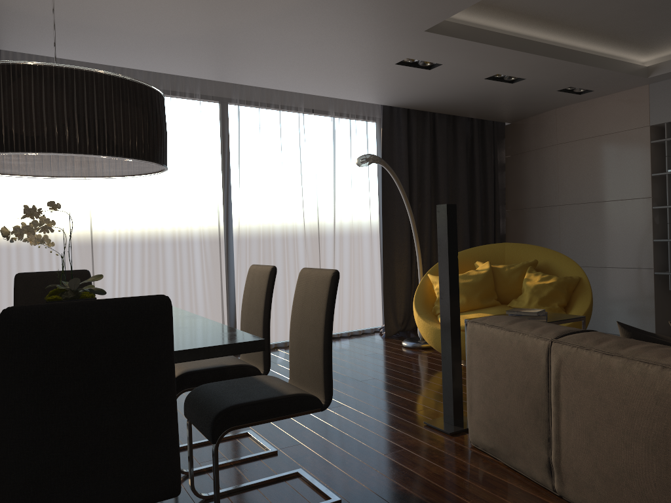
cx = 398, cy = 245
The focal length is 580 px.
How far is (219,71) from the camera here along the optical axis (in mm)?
4720

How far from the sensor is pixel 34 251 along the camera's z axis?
14.8 ft

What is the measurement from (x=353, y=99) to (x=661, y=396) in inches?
182

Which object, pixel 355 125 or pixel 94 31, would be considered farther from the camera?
pixel 355 125

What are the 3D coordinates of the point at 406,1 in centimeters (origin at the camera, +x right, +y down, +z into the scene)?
(5, -146, 345)

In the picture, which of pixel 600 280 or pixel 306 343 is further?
pixel 600 280

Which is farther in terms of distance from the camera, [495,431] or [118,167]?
[495,431]

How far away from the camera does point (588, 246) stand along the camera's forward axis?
627cm

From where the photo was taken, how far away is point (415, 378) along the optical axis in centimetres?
444

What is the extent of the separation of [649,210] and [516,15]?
253 centimetres

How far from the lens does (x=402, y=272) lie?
6411 mm

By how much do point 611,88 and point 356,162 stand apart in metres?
2.86

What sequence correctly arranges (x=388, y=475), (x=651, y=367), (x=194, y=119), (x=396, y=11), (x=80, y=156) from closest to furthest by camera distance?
(x=651, y=367) < (x=80, y=156) < (x=388, y=475) < (x=396, y=11) < (x=194, y=119)

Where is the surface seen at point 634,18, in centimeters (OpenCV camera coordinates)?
(179, -172, 437)

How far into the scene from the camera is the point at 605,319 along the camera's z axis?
6.12m

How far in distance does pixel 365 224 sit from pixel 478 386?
3.96 metres

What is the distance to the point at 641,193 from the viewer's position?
18.7 ft

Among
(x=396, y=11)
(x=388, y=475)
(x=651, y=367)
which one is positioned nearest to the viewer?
(x=651, y=367)

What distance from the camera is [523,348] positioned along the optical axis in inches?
98.1

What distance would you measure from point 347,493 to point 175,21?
9.79 feet

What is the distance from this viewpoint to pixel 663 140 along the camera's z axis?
18.1 feet

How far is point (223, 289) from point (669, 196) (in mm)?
4351

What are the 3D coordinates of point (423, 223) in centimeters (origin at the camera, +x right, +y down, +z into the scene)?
(29, -26, 669)
